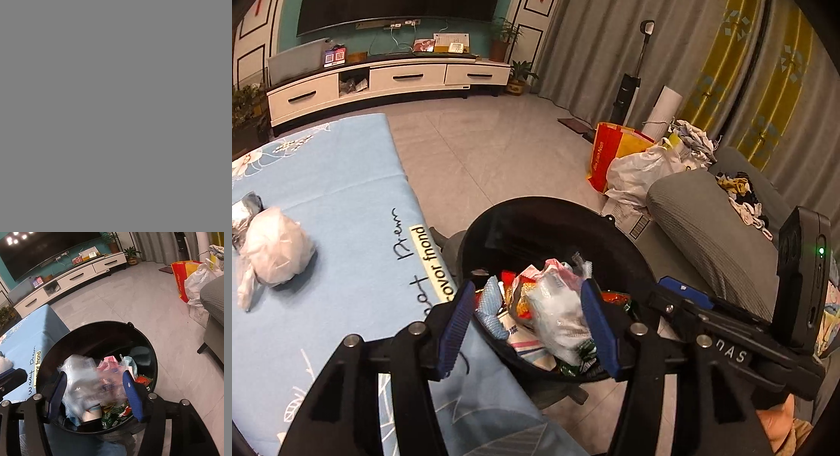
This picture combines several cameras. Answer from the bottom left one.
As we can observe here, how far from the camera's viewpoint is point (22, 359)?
264 millimetres

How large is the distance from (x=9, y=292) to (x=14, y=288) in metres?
0.12

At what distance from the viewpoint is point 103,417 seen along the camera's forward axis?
19.0 centimetres

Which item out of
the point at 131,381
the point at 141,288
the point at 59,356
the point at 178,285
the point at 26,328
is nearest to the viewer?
the point at 131,381

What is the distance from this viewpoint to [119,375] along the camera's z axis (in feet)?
0.73

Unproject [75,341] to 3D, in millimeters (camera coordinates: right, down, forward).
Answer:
(-83, -6, 268)

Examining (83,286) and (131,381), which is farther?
(83,286)

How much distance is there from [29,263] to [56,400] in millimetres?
2158

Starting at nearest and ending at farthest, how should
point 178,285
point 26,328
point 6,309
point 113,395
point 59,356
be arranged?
point 113,395 < point 59,356 < point 26,328 < point 178,285 < point 6,309

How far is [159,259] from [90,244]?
4.122 ft

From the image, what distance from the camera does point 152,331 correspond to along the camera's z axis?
76.5cm

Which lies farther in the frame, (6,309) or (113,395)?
(6,309)

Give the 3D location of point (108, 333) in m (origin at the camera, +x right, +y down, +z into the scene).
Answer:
(-0.007, -0.024, 0.259)

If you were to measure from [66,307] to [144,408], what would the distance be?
1.56 metres

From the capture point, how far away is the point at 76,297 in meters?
1.52

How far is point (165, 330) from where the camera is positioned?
732 millimetres

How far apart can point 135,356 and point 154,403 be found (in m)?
0.17

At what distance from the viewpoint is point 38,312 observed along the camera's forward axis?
17.79 inches

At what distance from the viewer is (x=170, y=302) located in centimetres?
91.3

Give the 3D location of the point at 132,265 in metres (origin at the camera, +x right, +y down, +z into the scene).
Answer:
(0.422, -1.449, 1.864)

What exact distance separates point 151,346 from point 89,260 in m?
1.92

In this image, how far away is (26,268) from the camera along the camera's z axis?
49.21 inches
